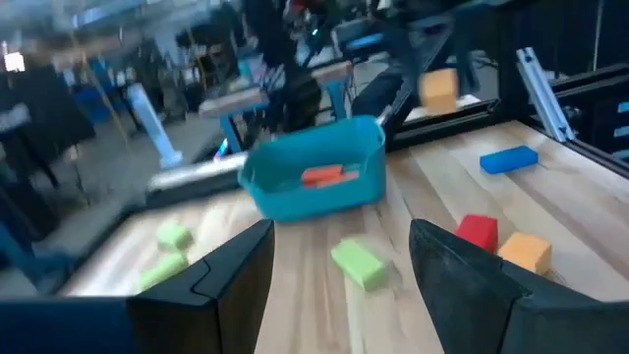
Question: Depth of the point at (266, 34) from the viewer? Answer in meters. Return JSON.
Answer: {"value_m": 0.486}

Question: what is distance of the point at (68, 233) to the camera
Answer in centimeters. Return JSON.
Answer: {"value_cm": 278.7}

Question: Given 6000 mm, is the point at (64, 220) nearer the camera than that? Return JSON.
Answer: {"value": true}

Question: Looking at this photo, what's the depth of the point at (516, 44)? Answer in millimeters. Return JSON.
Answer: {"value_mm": 468}

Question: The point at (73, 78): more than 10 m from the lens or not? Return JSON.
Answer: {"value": false}

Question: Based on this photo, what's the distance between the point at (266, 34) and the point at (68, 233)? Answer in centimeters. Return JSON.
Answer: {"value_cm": 320.4}

